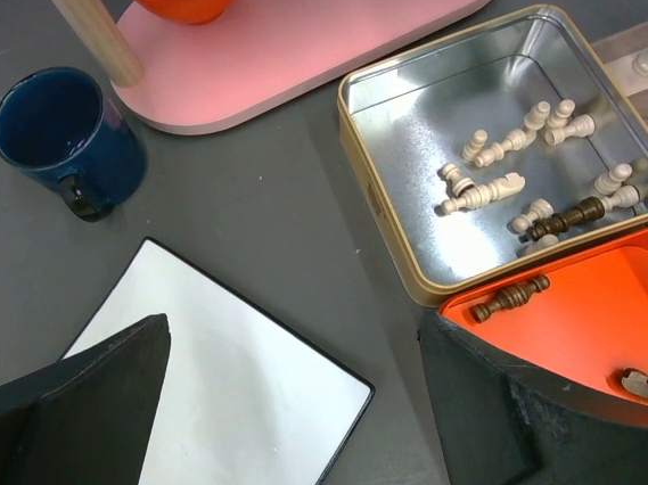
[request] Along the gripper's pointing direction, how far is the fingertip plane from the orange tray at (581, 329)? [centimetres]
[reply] 9.0 cm
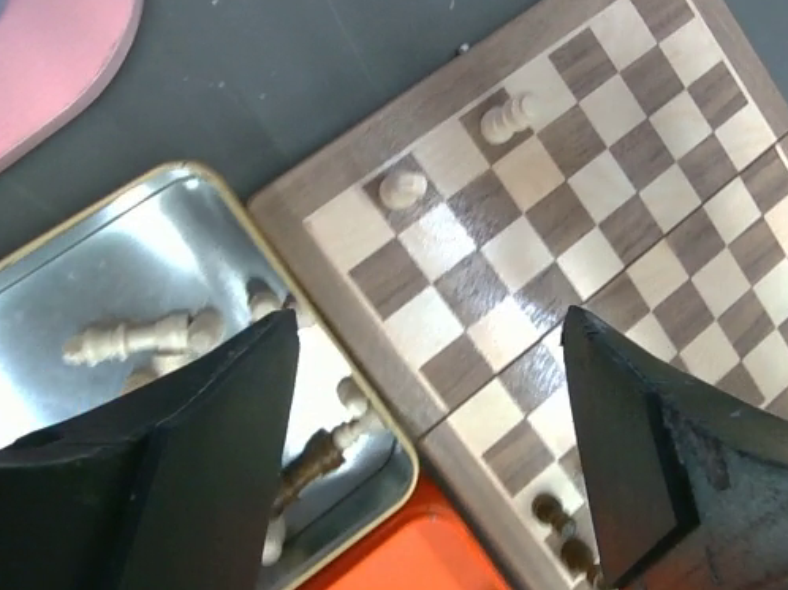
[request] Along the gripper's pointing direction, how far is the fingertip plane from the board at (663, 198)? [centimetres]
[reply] 16.2 cm
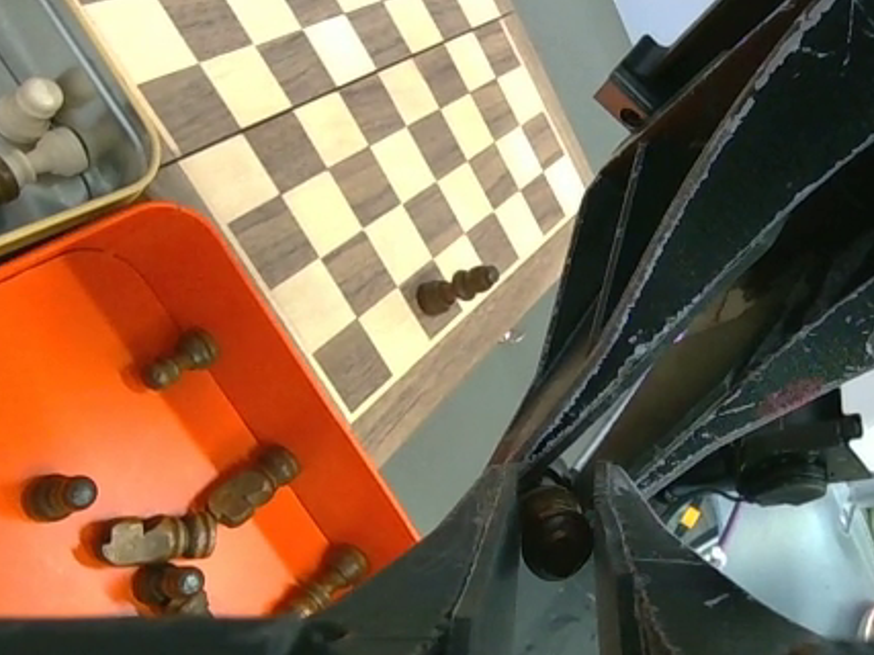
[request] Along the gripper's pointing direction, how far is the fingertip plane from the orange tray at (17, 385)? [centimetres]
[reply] 8.2 cm
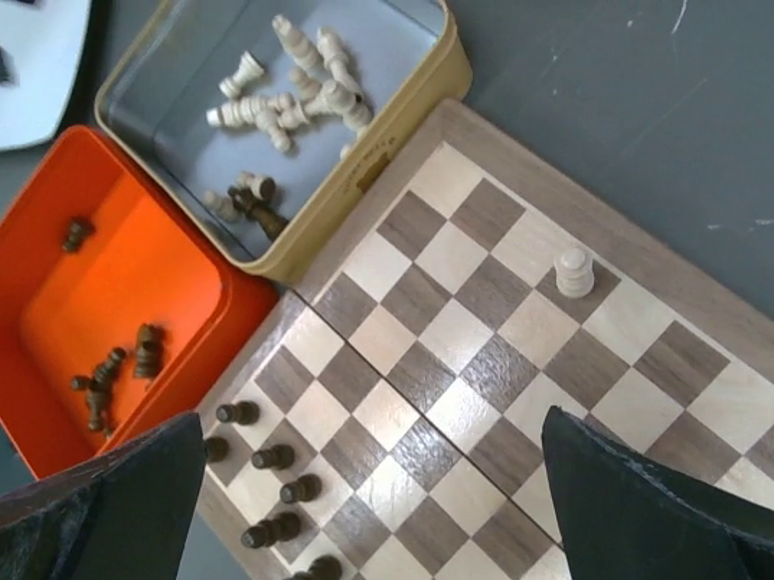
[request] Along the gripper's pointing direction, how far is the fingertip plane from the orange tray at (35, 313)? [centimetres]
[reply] 23.0 cm
